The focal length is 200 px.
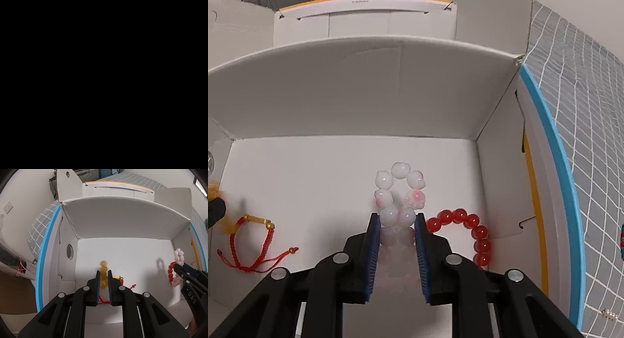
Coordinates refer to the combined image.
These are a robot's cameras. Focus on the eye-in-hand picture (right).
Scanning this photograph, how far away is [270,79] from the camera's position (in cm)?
13.0

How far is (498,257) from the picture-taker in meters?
0.160

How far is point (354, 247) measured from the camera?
0.273 ft

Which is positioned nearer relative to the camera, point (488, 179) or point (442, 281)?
point (442, 281)

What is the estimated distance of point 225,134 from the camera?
0.178 m

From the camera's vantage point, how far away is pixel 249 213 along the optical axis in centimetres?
16.3

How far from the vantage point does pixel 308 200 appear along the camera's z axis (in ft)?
0.595

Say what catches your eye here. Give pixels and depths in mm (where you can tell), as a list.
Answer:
- glossy red bead bracelet (473,233)
- bedspread (592,120)
- white-and-pink bead bracelet (399,196)
- box (354,87): 155 mm
- red cord bracelet (253,246)

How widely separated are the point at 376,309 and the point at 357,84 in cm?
19.5

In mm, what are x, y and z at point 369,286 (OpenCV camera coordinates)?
(-17, 44, 65)

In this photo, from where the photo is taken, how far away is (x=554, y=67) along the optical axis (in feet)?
1.311

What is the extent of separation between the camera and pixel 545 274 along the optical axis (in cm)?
9.5

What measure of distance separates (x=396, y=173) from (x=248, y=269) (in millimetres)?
189

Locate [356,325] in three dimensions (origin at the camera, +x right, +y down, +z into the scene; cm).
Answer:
(-5.0, 14.1, 13.8)

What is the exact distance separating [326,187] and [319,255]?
0.226 feet

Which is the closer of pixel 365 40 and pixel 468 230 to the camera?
pixel 365 40

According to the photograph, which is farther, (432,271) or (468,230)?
(468,230)

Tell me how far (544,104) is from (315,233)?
0.216m
